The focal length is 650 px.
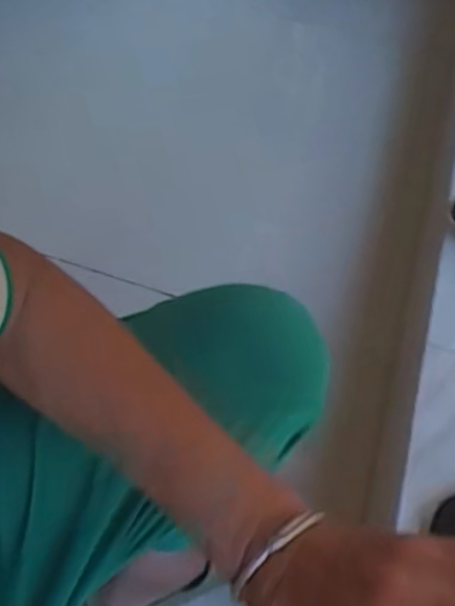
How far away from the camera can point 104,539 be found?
434mm

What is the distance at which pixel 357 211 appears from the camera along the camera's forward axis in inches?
84.71

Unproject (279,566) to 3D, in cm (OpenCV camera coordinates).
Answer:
(2.3, 11.5, 31.0)

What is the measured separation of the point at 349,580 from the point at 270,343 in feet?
0.65

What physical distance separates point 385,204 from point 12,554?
5.689 feet

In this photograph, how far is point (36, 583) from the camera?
0.43 meters

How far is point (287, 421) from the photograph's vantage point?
0.46 meters

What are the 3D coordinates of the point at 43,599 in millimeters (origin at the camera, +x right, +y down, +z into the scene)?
(-113, 179, 430)

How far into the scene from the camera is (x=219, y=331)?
18.24 inches

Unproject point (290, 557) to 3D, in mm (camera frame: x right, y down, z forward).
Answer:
(28, 112, 310)

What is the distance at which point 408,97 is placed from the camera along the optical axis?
68.20 inches

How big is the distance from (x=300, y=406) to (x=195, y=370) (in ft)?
0.25

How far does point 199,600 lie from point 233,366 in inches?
16.22

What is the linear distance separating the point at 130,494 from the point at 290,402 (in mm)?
118

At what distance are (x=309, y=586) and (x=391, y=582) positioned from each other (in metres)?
0.04

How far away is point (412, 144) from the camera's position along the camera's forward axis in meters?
1.81

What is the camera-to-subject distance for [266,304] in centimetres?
46.9

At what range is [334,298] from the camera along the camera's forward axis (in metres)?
2.34
